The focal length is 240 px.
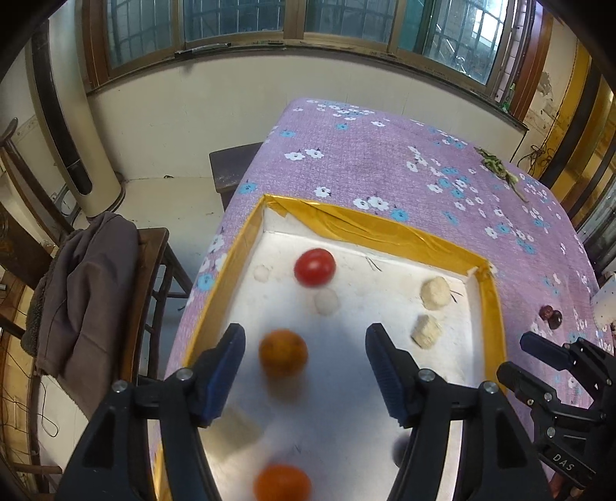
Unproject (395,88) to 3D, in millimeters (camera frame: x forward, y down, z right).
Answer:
(820, -830, 429)

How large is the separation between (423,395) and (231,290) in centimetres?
13.8

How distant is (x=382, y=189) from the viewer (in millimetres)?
283

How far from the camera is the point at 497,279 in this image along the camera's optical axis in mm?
216

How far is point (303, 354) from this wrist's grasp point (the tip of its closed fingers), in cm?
2.4

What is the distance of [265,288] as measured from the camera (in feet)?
0.606

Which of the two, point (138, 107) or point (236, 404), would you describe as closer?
point (236, 404)

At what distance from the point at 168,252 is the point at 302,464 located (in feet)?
2.092

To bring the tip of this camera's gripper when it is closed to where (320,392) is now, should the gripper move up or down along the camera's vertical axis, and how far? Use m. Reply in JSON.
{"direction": "down", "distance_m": 0.053}

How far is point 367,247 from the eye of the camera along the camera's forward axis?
0.210 meters

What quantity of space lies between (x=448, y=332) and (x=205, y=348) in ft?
0.653

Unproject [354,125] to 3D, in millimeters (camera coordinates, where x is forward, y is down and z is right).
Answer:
(365, -252, 90)

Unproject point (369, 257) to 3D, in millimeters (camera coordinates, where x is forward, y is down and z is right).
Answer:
(213, -8, 60)

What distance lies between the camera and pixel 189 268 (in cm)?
104.8

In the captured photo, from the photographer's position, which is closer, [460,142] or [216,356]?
[216,356]

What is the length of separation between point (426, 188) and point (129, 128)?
1.670m

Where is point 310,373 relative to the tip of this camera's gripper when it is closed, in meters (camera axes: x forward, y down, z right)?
(0.023, 0.041, 0.005)

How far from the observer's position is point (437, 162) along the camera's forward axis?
354 millimetres

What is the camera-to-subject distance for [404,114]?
92.2 centimetres

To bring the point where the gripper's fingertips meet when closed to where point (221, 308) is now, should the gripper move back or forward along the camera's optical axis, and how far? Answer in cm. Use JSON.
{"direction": "forward", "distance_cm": 1.9}

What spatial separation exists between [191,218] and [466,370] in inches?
53.58

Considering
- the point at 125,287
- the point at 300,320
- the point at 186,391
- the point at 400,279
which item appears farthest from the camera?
the point at 125,287

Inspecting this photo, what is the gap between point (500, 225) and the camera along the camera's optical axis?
0.280 metres

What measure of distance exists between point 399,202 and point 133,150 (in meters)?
1.726

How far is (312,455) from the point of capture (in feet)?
0.397

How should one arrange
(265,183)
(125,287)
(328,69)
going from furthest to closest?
(328,69)
(125,287)
(265,183)
